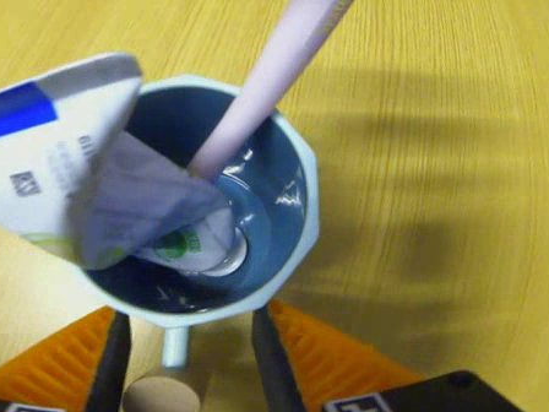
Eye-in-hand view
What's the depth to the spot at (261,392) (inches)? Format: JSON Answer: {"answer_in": 7}
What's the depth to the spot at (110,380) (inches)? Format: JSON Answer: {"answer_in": 3}
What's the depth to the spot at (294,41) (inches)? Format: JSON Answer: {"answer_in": 3}
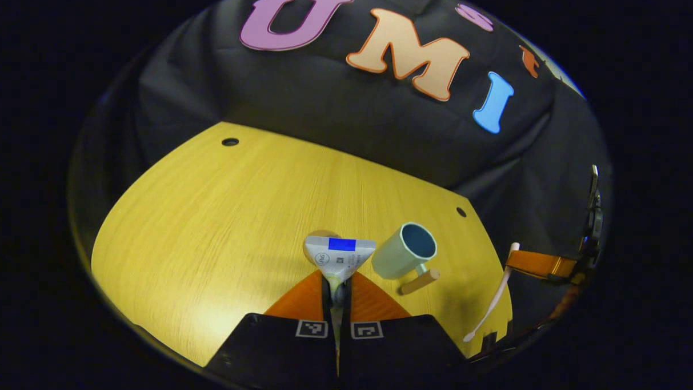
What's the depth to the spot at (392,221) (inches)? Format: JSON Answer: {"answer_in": 17}
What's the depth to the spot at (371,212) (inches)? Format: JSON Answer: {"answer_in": 17}
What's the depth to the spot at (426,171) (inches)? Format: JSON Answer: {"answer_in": 25}
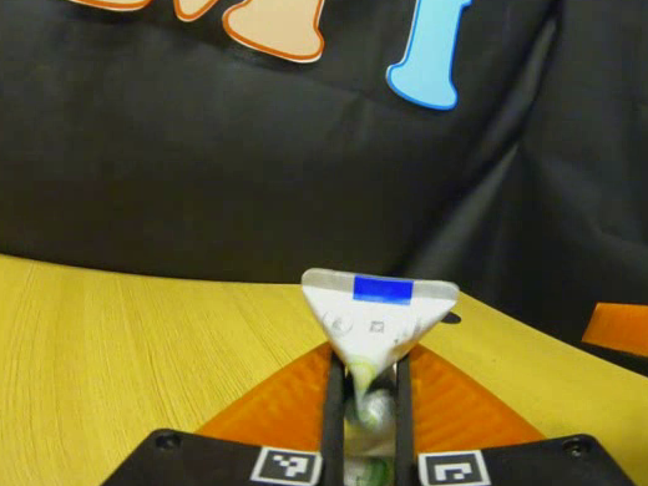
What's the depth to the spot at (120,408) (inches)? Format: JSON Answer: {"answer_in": 9}
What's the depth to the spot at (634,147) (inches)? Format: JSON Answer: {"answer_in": 23}
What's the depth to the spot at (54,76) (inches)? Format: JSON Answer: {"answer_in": 12}
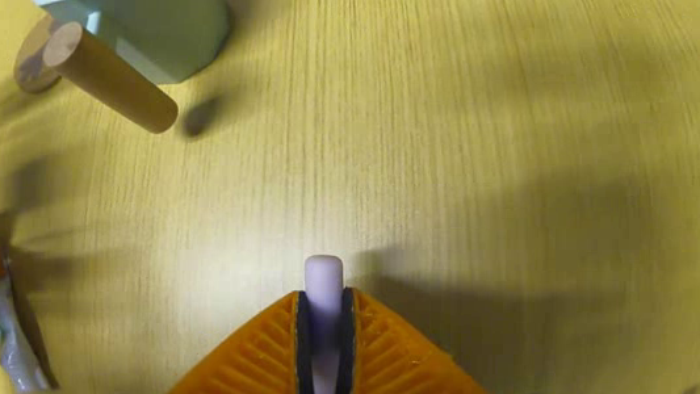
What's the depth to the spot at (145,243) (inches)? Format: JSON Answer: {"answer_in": 8}
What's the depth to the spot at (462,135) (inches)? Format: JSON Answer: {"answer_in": 8}
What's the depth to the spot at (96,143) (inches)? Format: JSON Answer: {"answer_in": 9}
